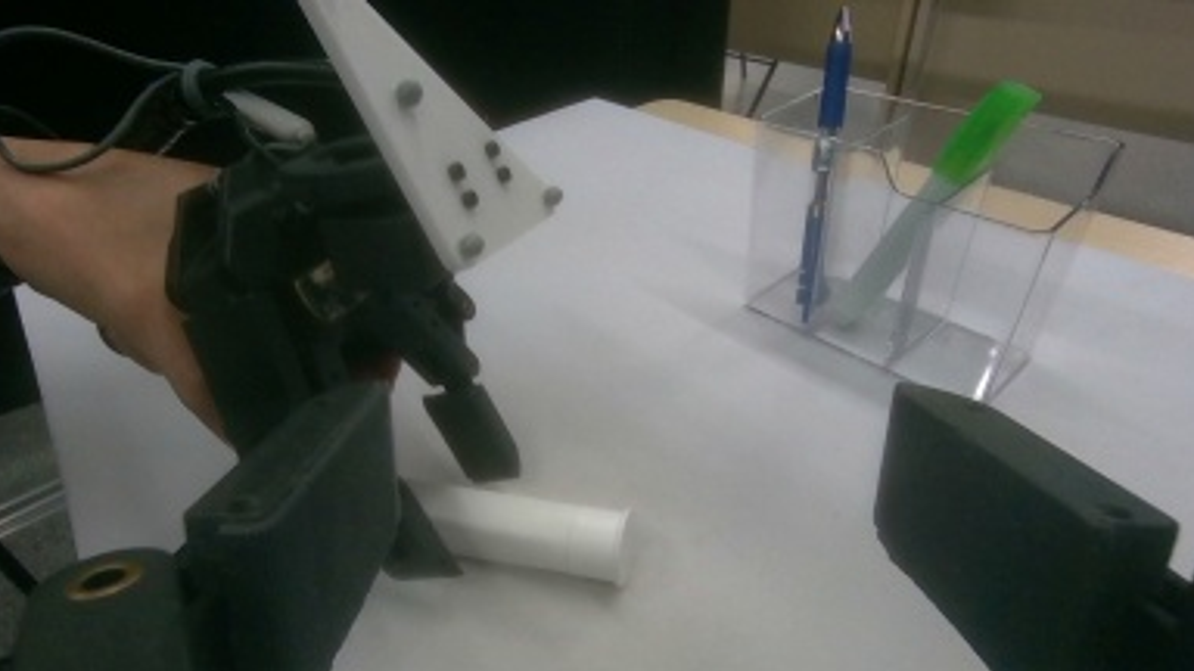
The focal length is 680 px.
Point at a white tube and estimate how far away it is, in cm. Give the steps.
Position in the image: (533, 532)
Edges: (514, 564), (527, 494)
Apparent size = √((527 − 514)² + (564 − 494)²) = 71 px
Real size ≈ 2.5 cm
Distance = focal length × real size / apparent size = 680 × 2.5 / 71 = 23.9 cm
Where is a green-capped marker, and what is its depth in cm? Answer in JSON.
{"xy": [959, 172], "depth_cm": 27.5}
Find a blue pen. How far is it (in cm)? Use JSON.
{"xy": [825, 156], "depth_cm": 28.4}
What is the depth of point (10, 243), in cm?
21.7
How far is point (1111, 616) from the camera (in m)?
0.066
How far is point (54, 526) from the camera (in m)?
1.256
